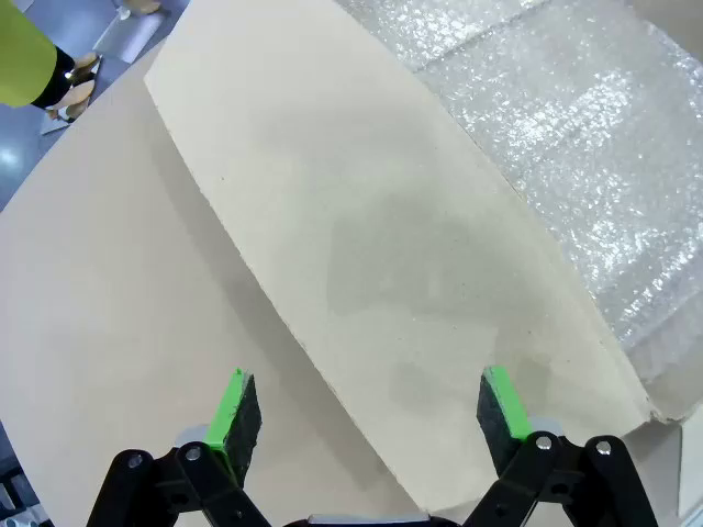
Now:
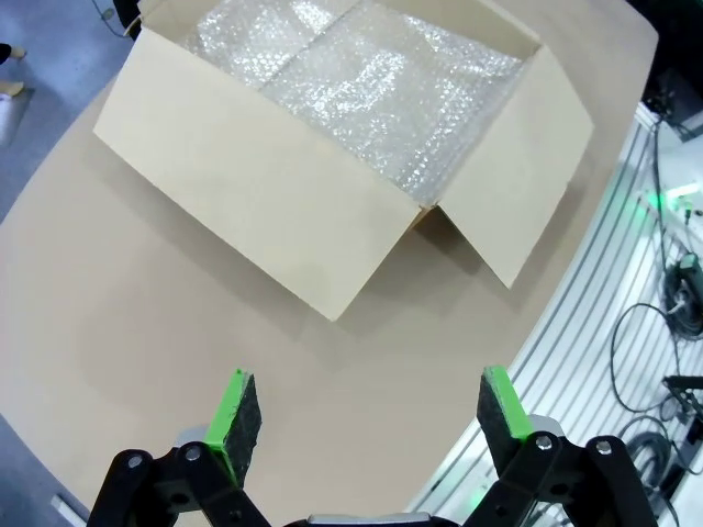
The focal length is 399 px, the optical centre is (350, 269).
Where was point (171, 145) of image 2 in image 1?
[238, 133]
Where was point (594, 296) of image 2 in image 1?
out of view
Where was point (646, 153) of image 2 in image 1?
out of view
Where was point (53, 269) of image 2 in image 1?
[66, 256]
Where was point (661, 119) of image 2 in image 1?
out of view
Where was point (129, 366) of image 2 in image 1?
[127, 423]
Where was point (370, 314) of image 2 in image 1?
hidden
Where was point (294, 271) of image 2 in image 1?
[391, 431]
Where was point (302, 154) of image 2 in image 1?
[477, 236]
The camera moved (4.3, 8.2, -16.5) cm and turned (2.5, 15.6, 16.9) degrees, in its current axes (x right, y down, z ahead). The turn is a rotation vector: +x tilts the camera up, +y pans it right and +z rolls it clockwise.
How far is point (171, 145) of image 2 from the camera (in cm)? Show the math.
Match in image 1: (238, 133)
Lens distortion: too large to triangulate
Estimated depth ≈ 34.0 cm
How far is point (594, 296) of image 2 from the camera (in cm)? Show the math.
Match in image 1: out of view, so can't triangulate
Estimated depth ≈ 57.6 cm
